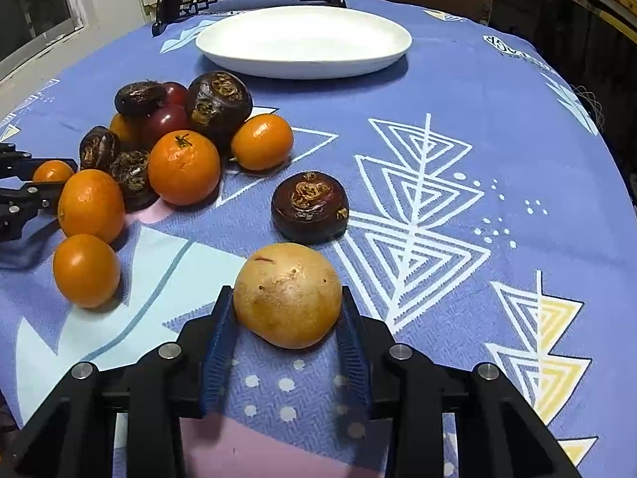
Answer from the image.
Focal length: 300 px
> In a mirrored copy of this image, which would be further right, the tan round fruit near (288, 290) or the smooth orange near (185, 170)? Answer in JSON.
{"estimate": "the smooth orange"}
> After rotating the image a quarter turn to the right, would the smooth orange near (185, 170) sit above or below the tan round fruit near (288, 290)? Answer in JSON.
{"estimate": "above"}
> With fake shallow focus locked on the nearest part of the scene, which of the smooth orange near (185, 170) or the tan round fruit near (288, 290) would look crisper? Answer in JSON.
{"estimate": "the tan round fruit"}
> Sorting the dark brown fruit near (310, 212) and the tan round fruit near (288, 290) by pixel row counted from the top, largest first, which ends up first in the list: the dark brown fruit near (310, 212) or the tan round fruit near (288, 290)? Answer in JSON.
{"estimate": "the tan round fruit"}
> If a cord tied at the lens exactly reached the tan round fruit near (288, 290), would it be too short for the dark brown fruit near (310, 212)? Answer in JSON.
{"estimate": "yes"}
